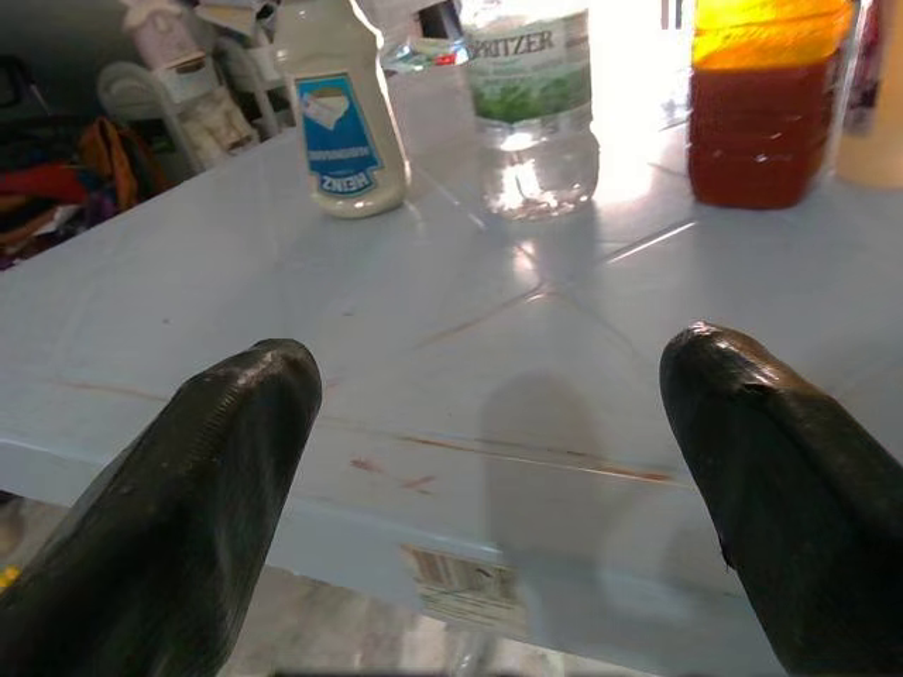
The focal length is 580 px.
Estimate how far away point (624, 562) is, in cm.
13.6
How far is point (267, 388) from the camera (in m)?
0.08
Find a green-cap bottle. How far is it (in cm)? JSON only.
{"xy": [535, 99], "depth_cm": 27.0}
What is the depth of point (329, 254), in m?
0.32
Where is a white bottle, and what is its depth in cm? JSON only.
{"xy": [344, 127], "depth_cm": 32.3}
